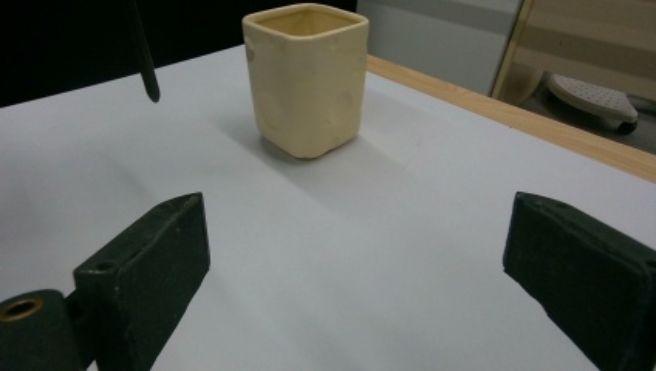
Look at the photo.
Could you tell me how far apart the spot at (53, 224) and the spot at (324, 115) really are? Answer in a sentence. The Euclidean distance from the spot at (53, 224) to the spot at (324, 115) measures 0.218 metres.
Now find how far the spot at (195, 25) is from the spot at (239, 231). Answer in a sentence. Taking depth into account, the spot at (239, 231) and the spot at (195, 25) are 0.863 metres apart.
Depth to the spot at (239, 231), please. Answer in a sentence. The distance between the lens and the spot at (239, 231) is 0.241 metres.
Which has the larger depth value, the spot at (75, 141) or the spot at (53, 224)? Answer in a sentence. Depth comparison of the spot at (75, 141) and the spot at (53, 224): the farther is the spot at (75, 141).
ok so the spot at (641, 234) and the spot at (166, 292), which one is further away from the camera in this shot
Answer in a sentence. Of the spot at (641, 234) and the spot at (166, 292), the camera is farther from the spot at (641, 234).
Camera-to-spot at (195, 25) range? Answer in a sentence. Along the camera's viewing axis, the spot at (195, 25) is 0.906 metres out.
What's the length of the vector from the spot at (75, 141) to the spot at (641, 234)? Answer in a sentence. The spot at (75, 141) and the spot at (641, 234) sit about 0.489 metres from each other.
depth of the spot at (324, 115)
Answer in a sentence. From the viewpoint of this photo, the spot at (324, 115) is 0.274 metres away.
